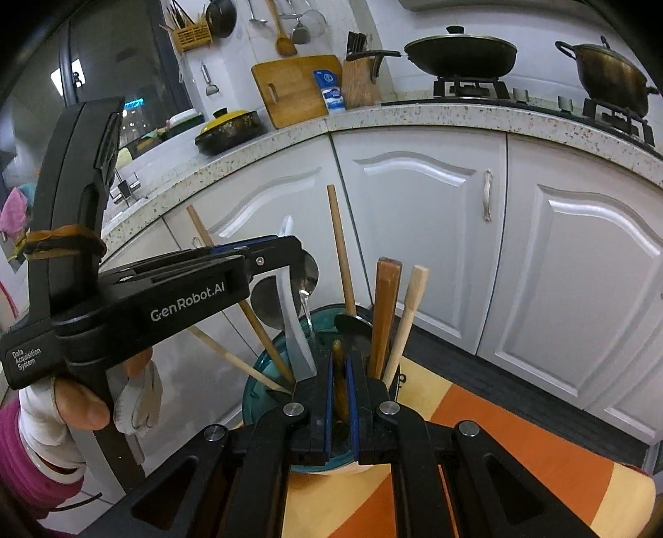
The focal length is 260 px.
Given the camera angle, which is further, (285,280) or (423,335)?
(423,335)

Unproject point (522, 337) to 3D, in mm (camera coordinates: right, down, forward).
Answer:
(499, 117, 533)

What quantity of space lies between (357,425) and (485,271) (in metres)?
0.573

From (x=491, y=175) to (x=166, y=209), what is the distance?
24.02 inches

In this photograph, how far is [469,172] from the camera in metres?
0.402

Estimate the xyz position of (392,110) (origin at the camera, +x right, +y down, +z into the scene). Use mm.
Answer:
(117, -366, 403)

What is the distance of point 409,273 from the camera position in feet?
2.435

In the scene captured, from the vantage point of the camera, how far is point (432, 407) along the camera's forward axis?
0.246 m

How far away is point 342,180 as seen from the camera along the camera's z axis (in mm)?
684

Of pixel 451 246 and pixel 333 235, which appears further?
pixel 333 235

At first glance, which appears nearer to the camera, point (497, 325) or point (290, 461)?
point (290, 461)

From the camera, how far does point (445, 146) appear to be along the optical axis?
0.402 meters

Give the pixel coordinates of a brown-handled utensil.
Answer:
(339,373)

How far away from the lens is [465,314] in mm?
661

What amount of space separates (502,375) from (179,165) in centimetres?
139.1

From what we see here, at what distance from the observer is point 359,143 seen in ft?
1.799

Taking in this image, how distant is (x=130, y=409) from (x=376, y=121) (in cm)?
59.0

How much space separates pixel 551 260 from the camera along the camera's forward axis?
365 millimetres
